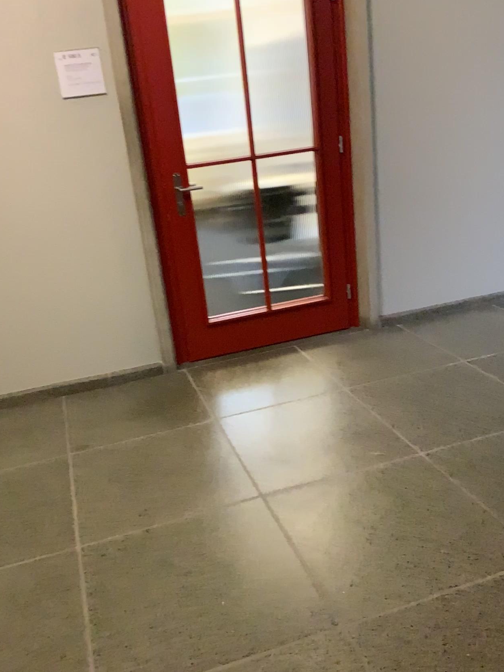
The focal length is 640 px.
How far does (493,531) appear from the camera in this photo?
2091 mm

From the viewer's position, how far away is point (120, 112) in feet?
10.5

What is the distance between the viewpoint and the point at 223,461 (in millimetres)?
2690

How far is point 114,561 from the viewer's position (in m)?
2.13

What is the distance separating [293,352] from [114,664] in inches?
87.7

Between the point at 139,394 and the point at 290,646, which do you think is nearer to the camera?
the point at 290,646

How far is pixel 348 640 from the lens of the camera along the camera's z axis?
174 centimetres

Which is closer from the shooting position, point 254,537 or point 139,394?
point 254,537

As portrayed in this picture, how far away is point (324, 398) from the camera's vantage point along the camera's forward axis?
3.14m

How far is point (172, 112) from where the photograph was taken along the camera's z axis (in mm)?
3315

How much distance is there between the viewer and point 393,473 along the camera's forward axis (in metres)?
2.47

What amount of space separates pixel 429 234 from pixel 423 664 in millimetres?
2804

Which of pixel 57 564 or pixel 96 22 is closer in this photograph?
pixel 57 564

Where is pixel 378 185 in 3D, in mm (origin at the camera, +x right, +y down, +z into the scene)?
(738, -876, 3751)

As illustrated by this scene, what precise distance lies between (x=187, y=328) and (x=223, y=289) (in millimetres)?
310

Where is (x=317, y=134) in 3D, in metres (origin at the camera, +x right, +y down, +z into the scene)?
(0.37, -1.13, 3.60)

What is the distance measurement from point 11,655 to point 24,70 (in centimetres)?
249

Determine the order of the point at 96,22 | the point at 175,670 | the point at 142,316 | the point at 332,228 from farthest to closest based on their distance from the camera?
1. the point at 332,228
2. the point at 142,316
3. the point at 96,22
4. the point at 175,670

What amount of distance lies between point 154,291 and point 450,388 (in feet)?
5.31

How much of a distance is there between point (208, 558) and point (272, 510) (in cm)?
33

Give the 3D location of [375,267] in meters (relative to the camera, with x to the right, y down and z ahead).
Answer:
(0.75, -0.41, 3.91)

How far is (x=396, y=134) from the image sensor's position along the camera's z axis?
3.69 meters

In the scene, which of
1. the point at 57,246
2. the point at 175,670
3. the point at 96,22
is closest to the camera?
the point at 175,670
